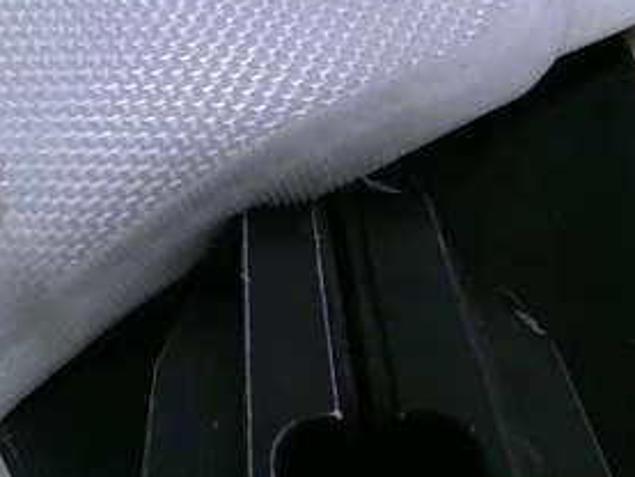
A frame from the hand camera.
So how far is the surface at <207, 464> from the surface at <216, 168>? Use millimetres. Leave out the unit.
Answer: 27
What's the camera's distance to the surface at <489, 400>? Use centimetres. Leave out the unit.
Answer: 6.4
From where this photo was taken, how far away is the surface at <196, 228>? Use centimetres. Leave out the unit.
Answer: 8.1
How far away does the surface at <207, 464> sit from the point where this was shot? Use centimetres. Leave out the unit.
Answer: 6.2
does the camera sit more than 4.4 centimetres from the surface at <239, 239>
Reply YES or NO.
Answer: YES.
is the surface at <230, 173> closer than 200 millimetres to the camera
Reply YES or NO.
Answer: YES.
